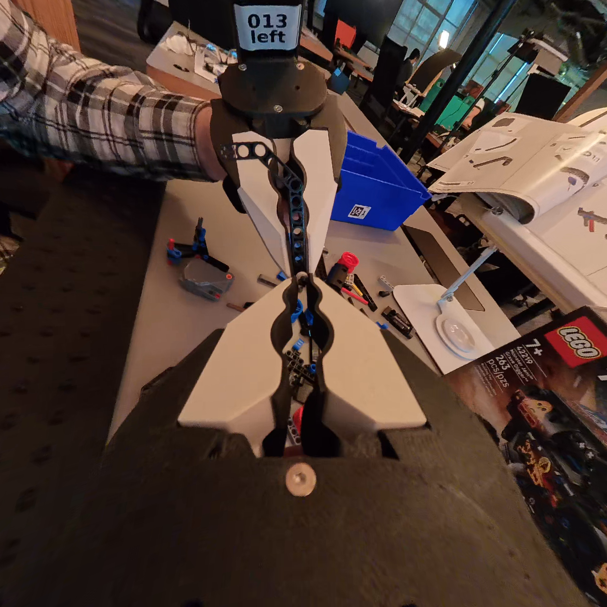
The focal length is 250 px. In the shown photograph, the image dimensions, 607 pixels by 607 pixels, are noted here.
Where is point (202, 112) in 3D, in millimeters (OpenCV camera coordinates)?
(-99, -188, 250)

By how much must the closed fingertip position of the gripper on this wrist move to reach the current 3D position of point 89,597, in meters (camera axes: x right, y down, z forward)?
(-0.031, 0.057, -0.116)

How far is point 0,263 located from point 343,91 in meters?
1.427

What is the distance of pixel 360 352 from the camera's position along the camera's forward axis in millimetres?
84

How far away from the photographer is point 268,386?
0.238 ft

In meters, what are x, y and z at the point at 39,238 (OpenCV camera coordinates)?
(-0.242, -0.059, 0.234)

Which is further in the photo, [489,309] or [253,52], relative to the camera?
[489,309]

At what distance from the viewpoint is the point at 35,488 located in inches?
5.76

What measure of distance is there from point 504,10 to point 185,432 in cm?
125.4

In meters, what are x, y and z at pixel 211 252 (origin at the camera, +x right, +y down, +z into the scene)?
(-0.121, -0.067, 0.333)

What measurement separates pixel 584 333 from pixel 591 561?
15.8 cm

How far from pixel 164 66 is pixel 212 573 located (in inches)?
32.15

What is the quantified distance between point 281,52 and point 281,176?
0.079m

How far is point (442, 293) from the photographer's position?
0.499 m

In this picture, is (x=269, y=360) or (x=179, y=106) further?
(x=179, y=106)

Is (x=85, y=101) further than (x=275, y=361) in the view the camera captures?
Yes

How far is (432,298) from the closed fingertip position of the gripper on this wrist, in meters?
0.401

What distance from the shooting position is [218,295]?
0.927 ft

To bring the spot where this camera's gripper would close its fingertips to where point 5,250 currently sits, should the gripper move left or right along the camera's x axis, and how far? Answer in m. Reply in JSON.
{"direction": "left", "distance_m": 0.365}

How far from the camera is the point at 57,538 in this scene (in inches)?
5.50

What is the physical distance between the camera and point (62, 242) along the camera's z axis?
0.241m

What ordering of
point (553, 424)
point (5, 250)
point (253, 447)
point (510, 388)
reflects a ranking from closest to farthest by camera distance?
point (253, 447)
point (553, 424)
point (510, 388)
point (5, 250)

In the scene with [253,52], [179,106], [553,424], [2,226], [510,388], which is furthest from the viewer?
[2,226]

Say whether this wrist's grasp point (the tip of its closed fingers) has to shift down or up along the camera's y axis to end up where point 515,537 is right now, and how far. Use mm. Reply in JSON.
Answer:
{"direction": "down", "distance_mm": 57}

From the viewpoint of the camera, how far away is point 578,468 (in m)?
0.186

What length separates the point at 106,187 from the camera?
0.303m

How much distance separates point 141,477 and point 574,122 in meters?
0.566
